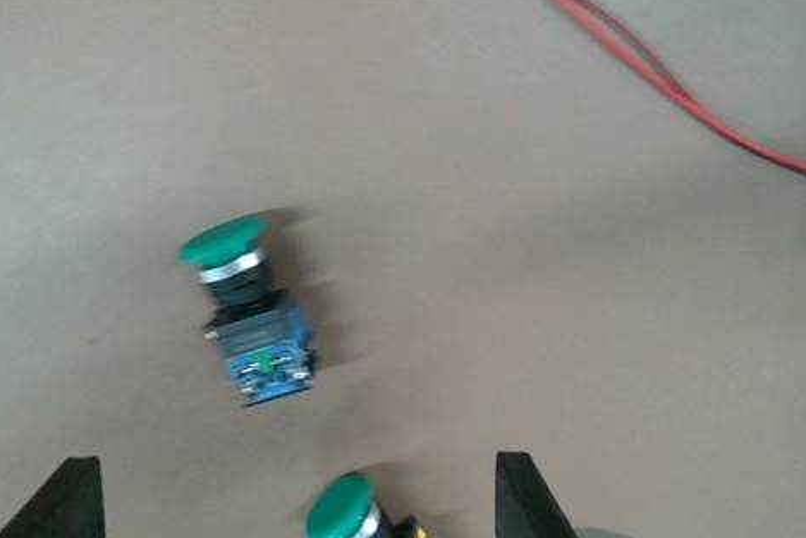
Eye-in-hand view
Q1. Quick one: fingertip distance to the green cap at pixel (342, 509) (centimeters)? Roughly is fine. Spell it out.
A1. Sixteen centimetres.

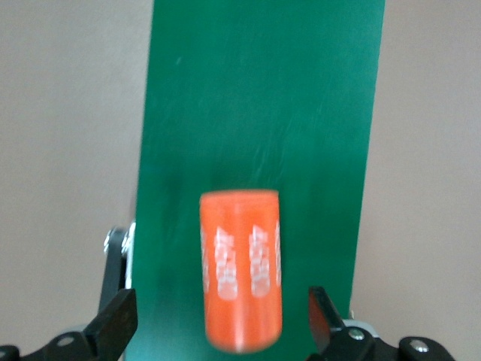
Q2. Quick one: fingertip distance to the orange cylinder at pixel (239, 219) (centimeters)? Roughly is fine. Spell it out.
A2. Five centimetres.

